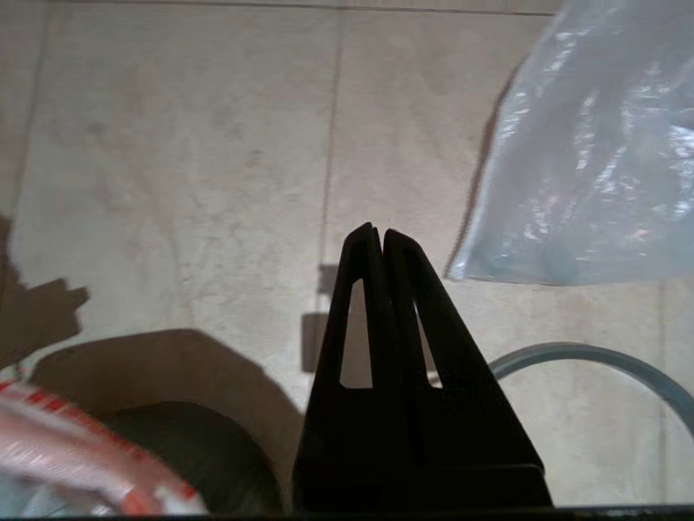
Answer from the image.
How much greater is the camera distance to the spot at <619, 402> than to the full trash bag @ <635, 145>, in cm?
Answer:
6.2 cm
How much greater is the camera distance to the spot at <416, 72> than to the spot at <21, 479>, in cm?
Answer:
28.6 cm
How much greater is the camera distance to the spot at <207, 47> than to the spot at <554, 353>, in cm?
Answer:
6.3 cm
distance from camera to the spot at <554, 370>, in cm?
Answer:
39.6 cm
